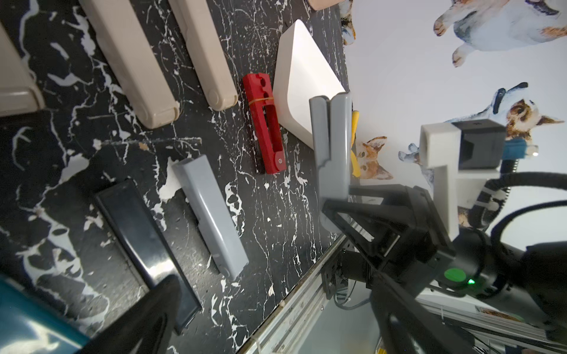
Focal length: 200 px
the surface at (52, 109) → the surface at (305, 311) length: 0.434 m
the surface at (305, 311) z distance from camera: 0.379 m
depth margin the surface at (161, 175) over the surface at (52, 109): 0.054 m
